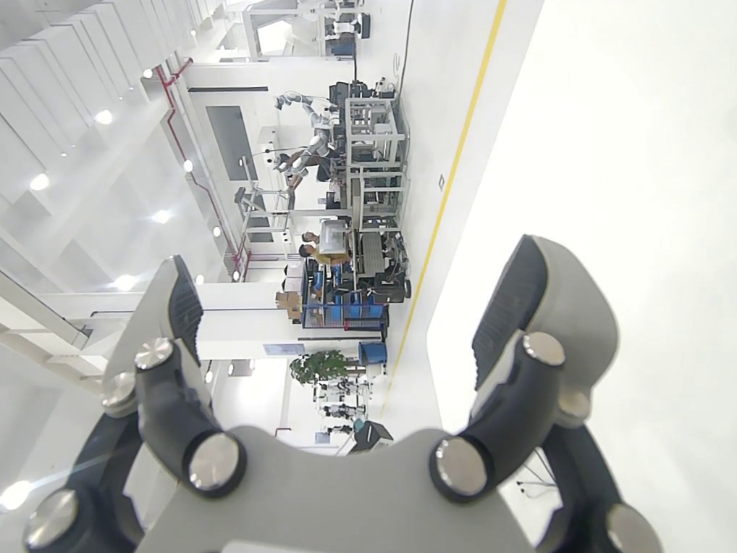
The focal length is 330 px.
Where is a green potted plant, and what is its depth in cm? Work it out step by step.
Location: (314, 367)
Endpoints: (291, 372), (345, 362)
Size in pixels = sqrt((345 - 291)**2 + (372 - 362)**2) = 55 px
Real size ~ 107.6 cm
Distance = focal length * real size / size in pixels = 330 * 107.6 / 55 = 645.6 cm
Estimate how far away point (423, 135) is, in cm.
353.5
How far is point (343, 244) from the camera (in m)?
4.74
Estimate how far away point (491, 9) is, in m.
1.97
